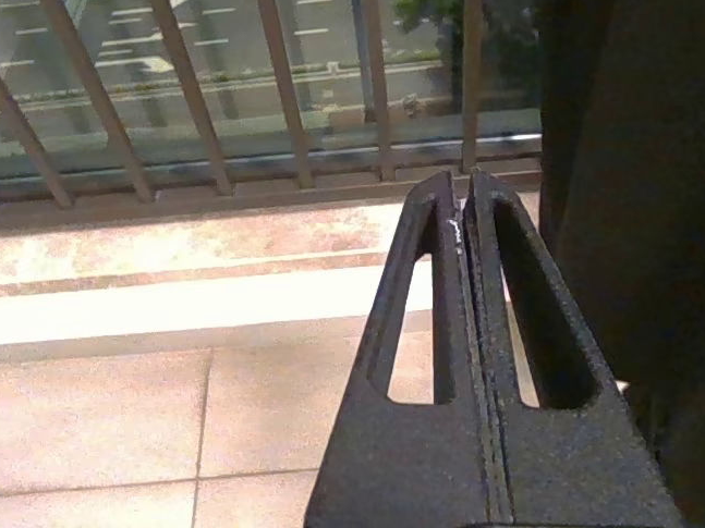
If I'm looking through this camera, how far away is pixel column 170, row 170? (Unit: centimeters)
approximately 113.5 centimeters
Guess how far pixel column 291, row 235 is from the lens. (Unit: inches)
approximately 43.9 inches
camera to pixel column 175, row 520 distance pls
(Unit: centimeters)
approximately 113.6 centimeters
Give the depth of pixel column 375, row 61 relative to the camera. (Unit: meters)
approximately 0.970 meters
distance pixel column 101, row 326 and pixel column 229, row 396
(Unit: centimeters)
approximately 25.8 centimeters
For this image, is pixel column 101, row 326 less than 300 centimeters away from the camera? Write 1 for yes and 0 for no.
1
